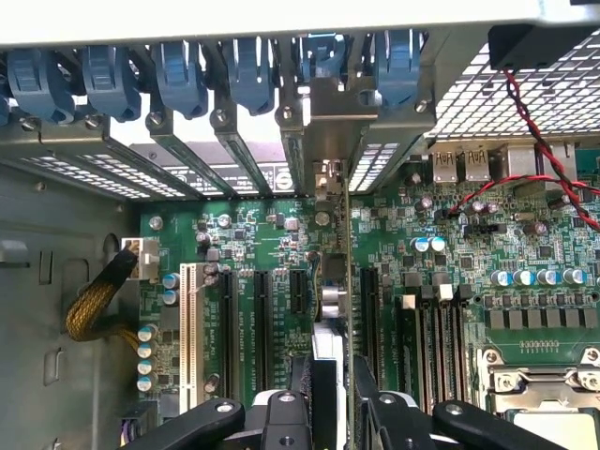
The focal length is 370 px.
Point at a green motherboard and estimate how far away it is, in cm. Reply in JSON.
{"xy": [450, 281], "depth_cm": 21.2}
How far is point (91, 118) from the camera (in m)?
0.113
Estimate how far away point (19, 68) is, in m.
0.099
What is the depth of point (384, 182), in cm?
19.7
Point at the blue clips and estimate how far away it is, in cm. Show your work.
Position in the image: (177, 71)
Edge pixels: (158, 84), (202, 76)
Apparent size = sqrt((202 - 158)^2 + (84 - 76)^2) = 45 px
Physical size: about 1.2 cm
Depth = focal length * physical size / apparent size = 370 * 1.2 / 45 = 9.9 cm
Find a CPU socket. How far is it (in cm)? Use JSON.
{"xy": [544, 394], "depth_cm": 20.0}
